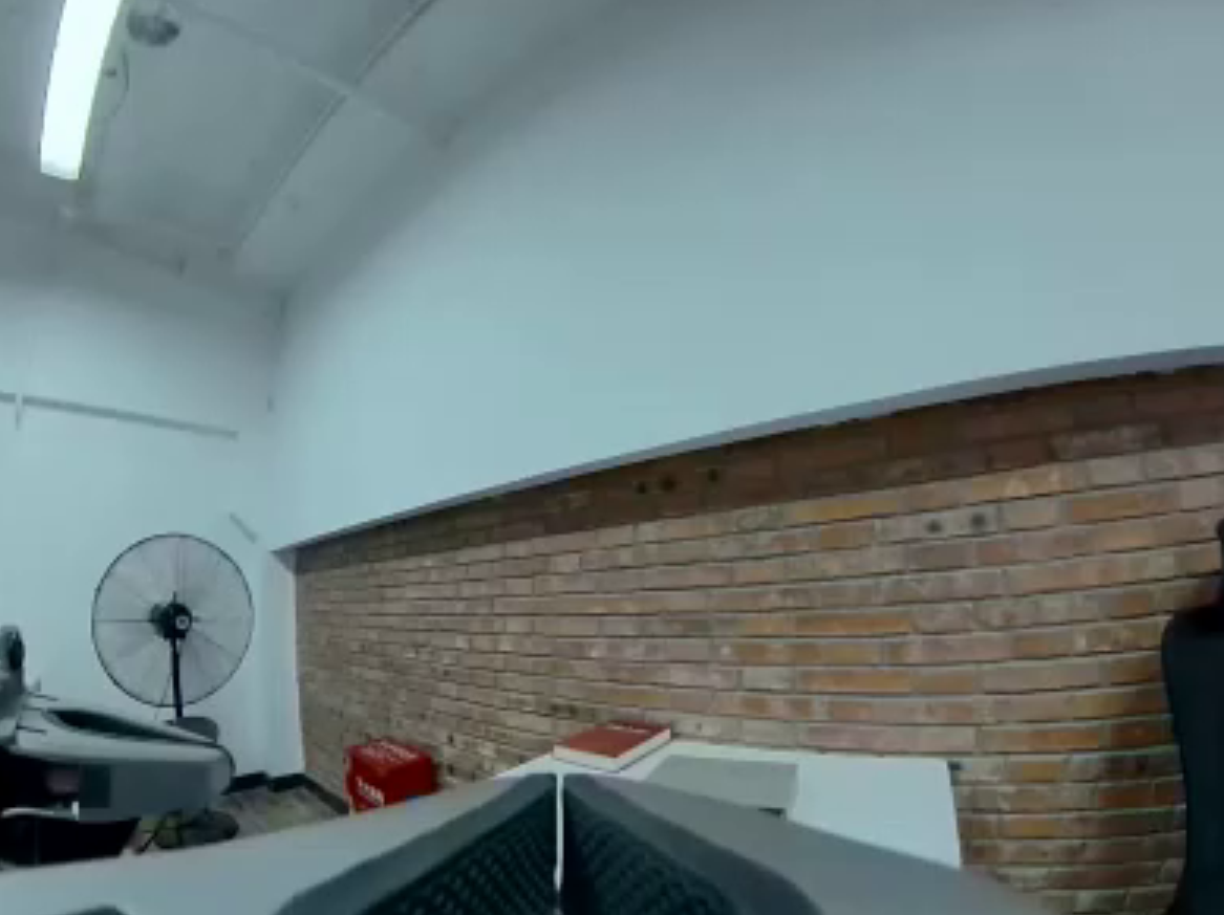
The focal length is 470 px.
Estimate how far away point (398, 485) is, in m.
1.57
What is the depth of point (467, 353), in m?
1.40
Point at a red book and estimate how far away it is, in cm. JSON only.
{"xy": [615, 746], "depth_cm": 93.3}
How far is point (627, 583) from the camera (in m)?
1.16
